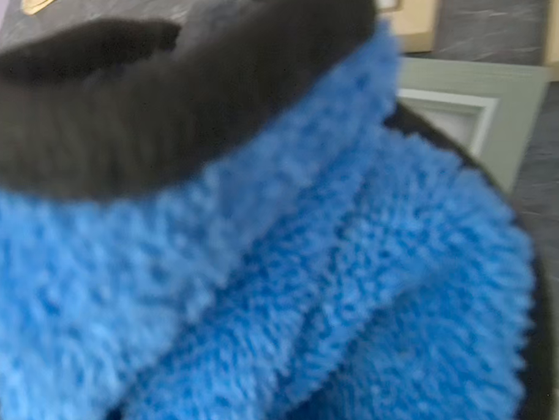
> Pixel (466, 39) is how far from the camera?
Approximately 28.9 cm.
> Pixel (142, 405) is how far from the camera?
Approximately 5.9 cm.
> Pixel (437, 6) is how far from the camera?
Approximately 29.3 cm.
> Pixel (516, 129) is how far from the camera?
Approximately 26.9 cm.
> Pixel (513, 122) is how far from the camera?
Approximately 27.0 cm.
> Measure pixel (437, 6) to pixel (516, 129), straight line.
Around 8.5 cm.
